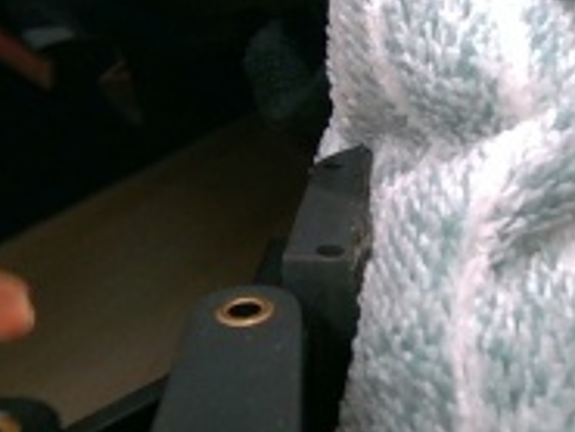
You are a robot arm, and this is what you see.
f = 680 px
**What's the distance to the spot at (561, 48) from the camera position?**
Roughly 2.7 in from the viewpoint.

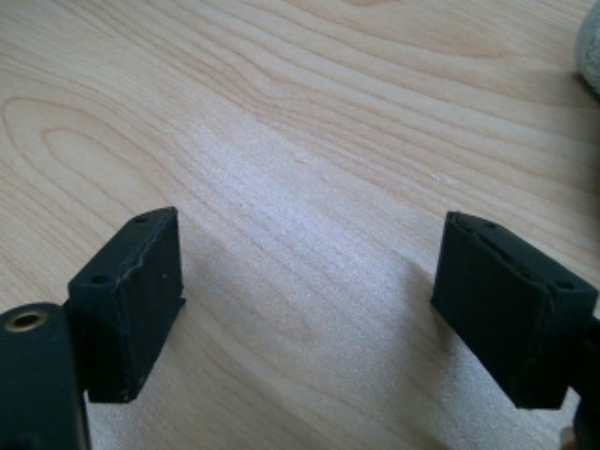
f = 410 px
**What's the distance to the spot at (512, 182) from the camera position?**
Roughly 4.9 in from the viewpoint.

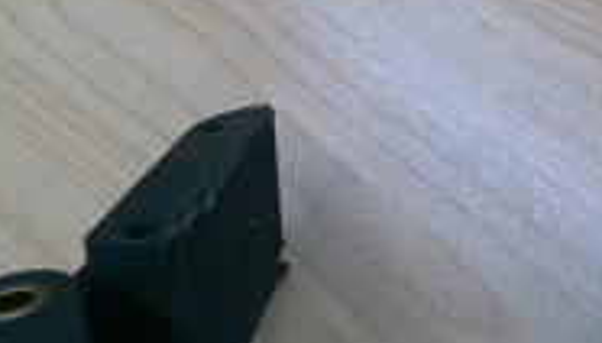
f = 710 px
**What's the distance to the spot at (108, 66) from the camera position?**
Roughly 5.1 in from the viewpoint.

